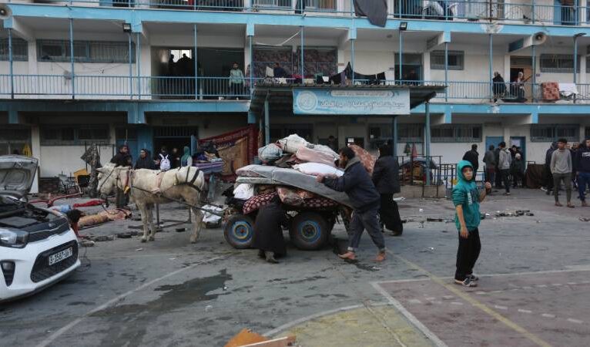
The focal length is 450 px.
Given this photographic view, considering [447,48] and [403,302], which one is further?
[447,48]

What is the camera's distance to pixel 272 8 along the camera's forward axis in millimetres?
19359

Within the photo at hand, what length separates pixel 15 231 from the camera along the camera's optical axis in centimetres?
525

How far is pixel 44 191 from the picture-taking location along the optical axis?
18594 mm

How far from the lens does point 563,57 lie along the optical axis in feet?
75.2

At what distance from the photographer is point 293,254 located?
7.66m

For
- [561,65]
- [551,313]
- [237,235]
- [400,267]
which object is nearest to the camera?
[551,313]

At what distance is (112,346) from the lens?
4.15 meters

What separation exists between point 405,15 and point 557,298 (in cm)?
1822

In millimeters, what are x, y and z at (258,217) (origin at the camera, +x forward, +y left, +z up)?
(7199, 591, -716)

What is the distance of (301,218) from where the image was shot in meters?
7.81

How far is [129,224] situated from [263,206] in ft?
17.9

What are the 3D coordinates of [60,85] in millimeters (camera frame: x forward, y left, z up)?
(18906, 9958, 3712)

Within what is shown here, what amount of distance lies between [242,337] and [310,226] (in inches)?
160

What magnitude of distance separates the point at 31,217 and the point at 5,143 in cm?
1561

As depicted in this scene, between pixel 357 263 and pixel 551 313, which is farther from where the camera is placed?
pixel 357 263

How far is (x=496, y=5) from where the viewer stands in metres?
22.2

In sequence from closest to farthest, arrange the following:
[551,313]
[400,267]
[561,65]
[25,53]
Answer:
[551,313]
[400,267]
[25,53]
[561,65]

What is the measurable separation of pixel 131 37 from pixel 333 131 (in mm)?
9625

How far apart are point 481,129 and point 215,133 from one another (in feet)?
42.7

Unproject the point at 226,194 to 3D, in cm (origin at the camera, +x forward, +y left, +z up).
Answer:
(848, 131, -40)

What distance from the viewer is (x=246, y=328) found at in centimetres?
452

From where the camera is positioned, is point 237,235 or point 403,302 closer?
point 403,302
